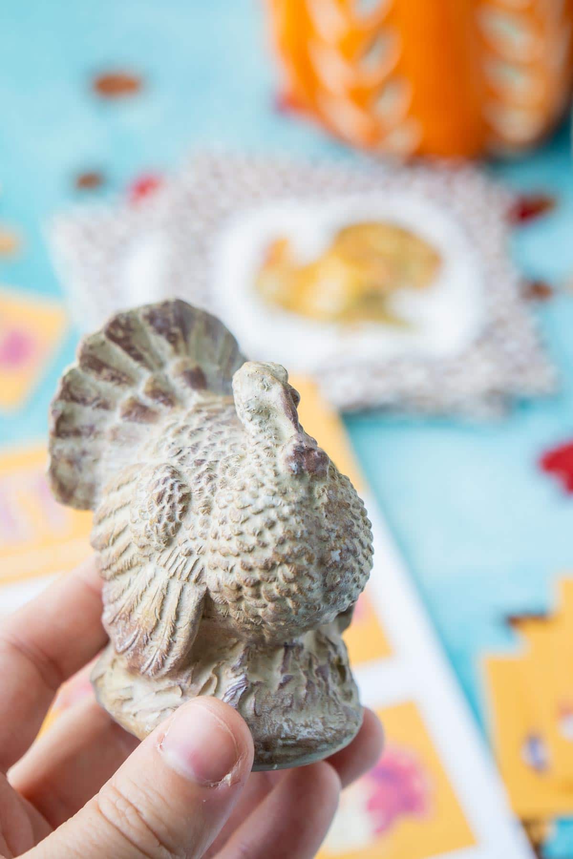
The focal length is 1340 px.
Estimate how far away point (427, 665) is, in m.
0.39
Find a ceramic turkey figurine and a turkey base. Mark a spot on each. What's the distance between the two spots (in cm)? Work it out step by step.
Ceramic turkey figurine: at (211, 534), depth ≈ 25.5 cm
Turkey base: at (251, 684), depth ≈ 26.1 cm
Difference in the image plane ≈ 3.1 cm
Depth difference = 26.1 - 25.5 = 0.6 cm
Straight-line distance = sqrt(difference in the image plane^2 + depth difference^2) = sqrt(3.1^2 + 0.6^2) = 3.2 cm
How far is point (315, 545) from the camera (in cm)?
25.1
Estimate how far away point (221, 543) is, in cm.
25.2
